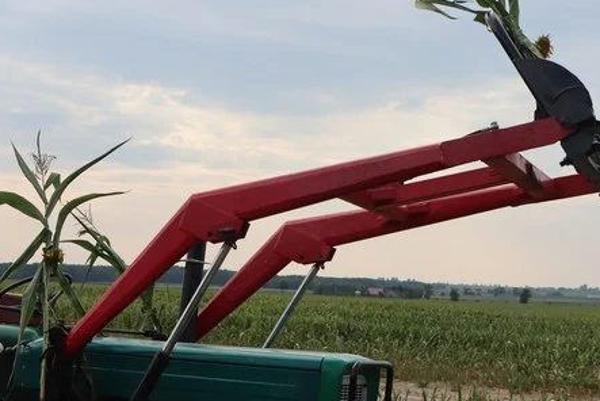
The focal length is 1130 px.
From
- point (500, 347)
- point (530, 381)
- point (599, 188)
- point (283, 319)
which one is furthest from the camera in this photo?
point (500, 347)

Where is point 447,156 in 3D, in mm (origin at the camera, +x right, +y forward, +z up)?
(490, 3838, 145)

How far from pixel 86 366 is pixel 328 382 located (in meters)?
1.04

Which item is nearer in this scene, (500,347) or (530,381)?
(530,381)

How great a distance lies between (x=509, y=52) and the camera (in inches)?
149

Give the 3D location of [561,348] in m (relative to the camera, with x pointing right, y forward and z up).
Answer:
(3.90, 17.18, -2.23)

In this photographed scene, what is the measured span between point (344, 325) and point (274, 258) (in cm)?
1544

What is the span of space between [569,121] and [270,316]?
59.5 feet

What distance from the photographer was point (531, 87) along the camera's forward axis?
3746 mm

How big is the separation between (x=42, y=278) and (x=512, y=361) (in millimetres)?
11547

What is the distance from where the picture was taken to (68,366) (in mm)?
4537

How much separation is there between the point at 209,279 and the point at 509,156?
46.7 inches

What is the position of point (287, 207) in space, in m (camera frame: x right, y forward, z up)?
(-0.05, 4.13, -0.03)

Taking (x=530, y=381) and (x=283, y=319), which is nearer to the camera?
(x=283, y=319)

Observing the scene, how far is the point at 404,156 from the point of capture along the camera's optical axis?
3.94 meters

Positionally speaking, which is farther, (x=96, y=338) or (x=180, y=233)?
(x=96, y=338)

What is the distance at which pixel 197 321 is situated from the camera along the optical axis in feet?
15.6

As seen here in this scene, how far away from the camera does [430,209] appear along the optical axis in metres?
4.41

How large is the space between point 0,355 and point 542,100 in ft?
9.43

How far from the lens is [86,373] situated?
182 inches

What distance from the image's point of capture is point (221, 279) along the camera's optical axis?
4533 mm

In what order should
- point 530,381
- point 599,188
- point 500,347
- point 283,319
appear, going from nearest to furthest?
point 599,188 → point 283,319 → point 530,381 → point 500,347

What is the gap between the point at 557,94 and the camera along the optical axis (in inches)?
145
